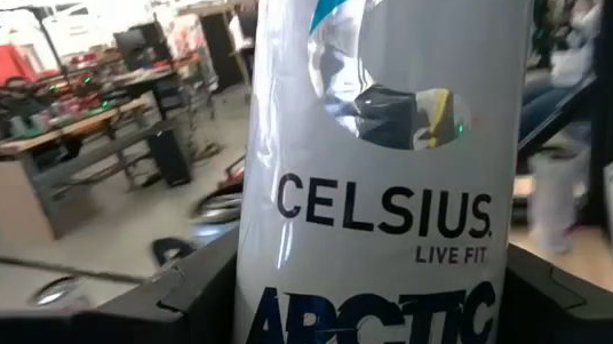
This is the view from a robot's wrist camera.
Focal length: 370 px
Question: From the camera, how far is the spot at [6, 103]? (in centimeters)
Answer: 334.3

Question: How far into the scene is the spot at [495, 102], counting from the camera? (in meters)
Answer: 0.066

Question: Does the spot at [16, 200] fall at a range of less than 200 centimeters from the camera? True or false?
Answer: False

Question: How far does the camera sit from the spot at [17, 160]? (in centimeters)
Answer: 315.9

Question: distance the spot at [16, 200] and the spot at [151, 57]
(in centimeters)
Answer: 207.5

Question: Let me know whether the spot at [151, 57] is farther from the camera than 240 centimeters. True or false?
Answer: True

